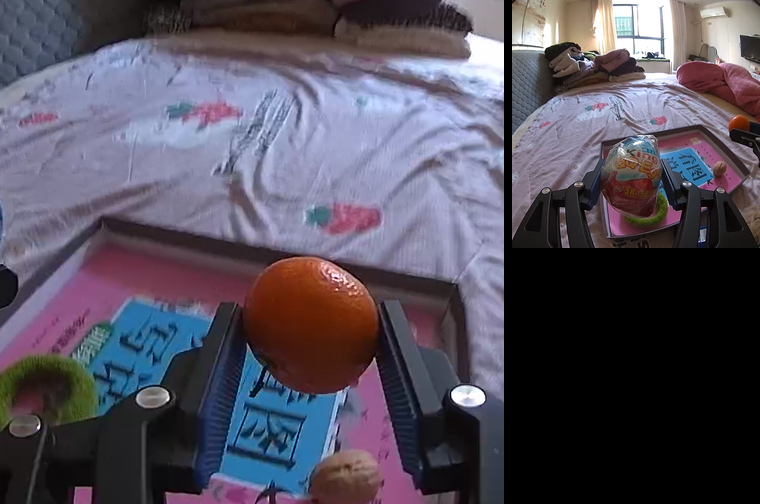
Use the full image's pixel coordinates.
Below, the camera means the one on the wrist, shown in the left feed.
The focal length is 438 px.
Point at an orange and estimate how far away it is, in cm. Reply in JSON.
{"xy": [310, 324], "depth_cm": 10.3}
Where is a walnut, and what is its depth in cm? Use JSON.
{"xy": [345, 478], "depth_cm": 17.6}
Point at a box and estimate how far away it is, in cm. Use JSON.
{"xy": [448, 309], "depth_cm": 30.7}
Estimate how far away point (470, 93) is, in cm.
76.1
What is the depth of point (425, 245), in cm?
39.7
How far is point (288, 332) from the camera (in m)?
0.10
